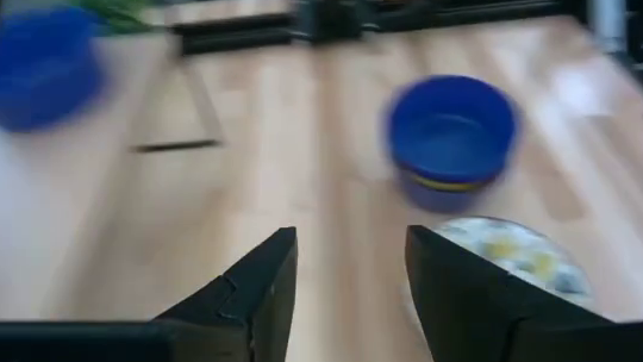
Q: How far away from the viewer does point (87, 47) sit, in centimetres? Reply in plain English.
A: In camera coordinates, point (87, 47) has a depth of 28.3 cm.
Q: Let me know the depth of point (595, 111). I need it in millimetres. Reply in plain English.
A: The z-distance from the camera to point (595, 111) is 452 mm.
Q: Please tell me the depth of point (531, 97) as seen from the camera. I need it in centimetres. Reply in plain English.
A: Point (531, 97) has a depth from the camera of 47.9 cm.
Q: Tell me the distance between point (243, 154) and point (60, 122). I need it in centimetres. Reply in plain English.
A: Taking depth into account, point (243, 154) and point (60, 122) are 20.4 cm apart.
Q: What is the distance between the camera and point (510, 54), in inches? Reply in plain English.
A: From the lens, point (510, 54) is about 21.3 in away.
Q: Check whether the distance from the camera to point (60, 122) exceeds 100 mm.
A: Yes
